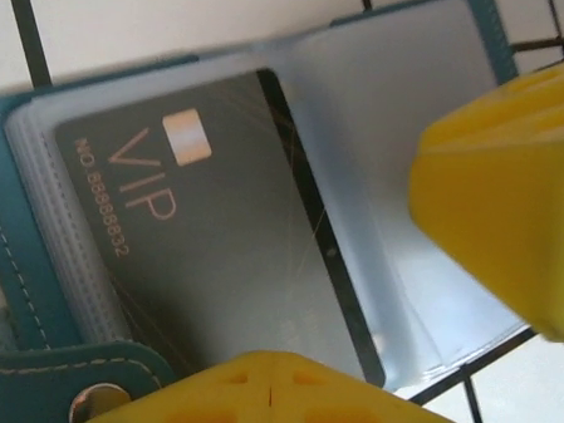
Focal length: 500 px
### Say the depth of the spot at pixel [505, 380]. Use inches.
6.6 in

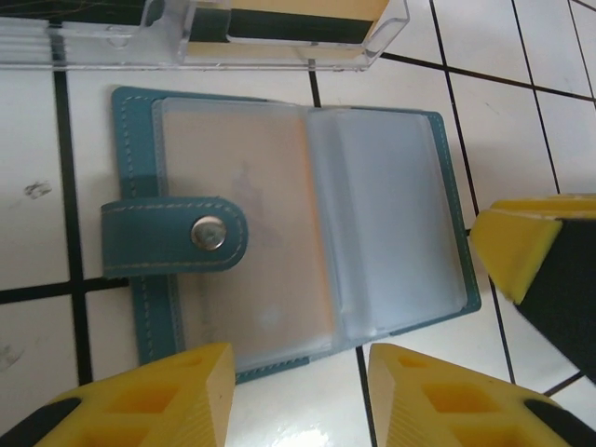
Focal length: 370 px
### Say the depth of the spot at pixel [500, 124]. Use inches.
9.4 in

